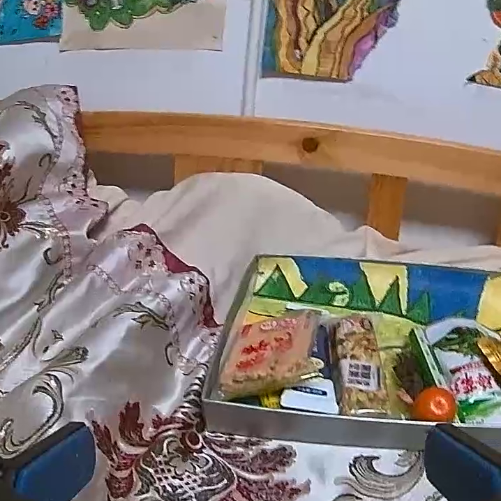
Q1. If a sheet were pulled sideways across the picture so it covered the grain bar before the pink-red packet near column 268, row 352, which side would it come from, left or right?
A1. Right.

Q2. If the photo were rotated 90 degrees counterclockwise, would the pink-red packet near column 268, row 352 appear below or above the grain bar?
A2. Below.

